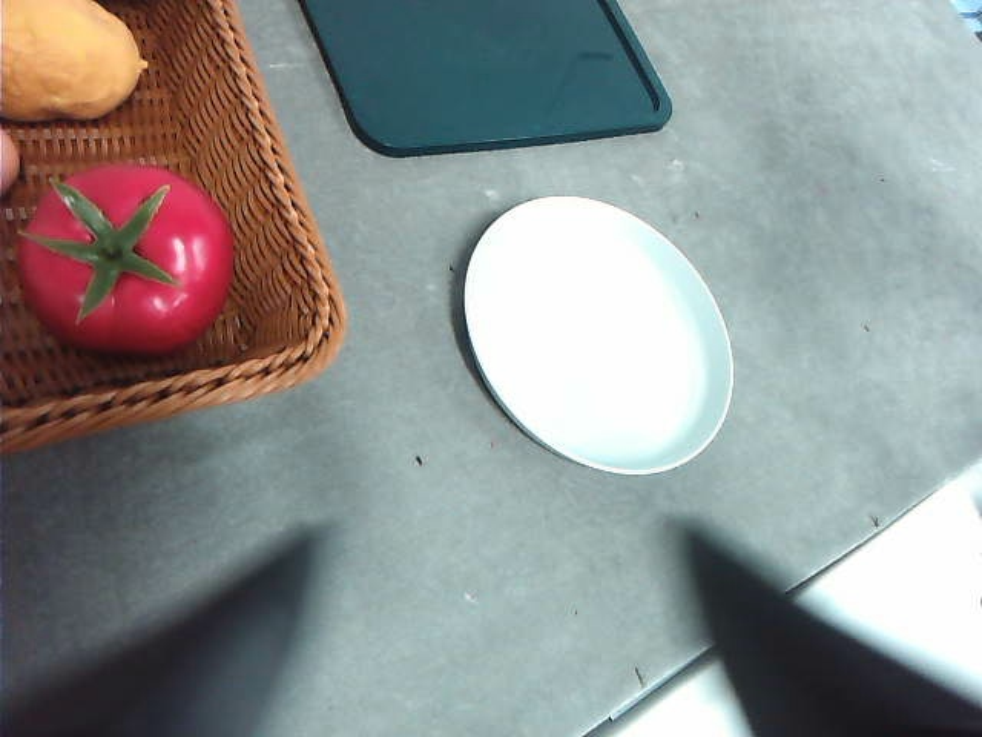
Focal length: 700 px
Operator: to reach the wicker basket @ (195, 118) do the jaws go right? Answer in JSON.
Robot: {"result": false}
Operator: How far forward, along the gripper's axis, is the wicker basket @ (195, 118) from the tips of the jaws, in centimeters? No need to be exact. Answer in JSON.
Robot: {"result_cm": 28}
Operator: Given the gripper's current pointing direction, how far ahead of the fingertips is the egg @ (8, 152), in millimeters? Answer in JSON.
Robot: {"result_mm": 208}
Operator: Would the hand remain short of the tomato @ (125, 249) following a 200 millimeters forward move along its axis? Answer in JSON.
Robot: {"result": false}
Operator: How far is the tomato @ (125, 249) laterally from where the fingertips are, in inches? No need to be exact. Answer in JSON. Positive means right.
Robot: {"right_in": -6}
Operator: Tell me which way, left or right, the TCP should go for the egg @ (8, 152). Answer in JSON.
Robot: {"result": "left"}
